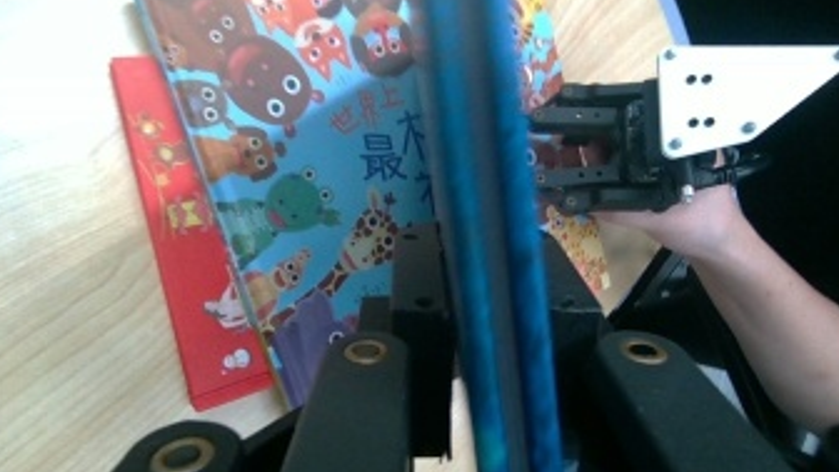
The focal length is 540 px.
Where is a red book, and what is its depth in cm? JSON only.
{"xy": [181, 245], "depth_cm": 26.7}
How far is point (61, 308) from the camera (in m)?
0.250
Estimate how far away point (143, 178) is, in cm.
25.8
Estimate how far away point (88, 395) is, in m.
0.255
